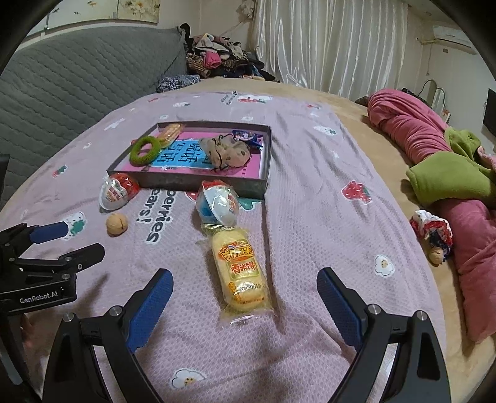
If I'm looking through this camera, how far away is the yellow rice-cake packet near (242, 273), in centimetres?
16.7 cm or so.

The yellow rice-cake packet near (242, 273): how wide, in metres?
Close to 0.039 m.

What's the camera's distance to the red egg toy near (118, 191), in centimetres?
Estimated at 24.8 cm.

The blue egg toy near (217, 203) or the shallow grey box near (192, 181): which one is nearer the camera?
Pretty sure it's the blue egg toy.

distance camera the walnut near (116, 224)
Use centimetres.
About 21.3 cm.

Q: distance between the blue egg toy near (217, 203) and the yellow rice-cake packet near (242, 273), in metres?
They're about 0.086 m apart.

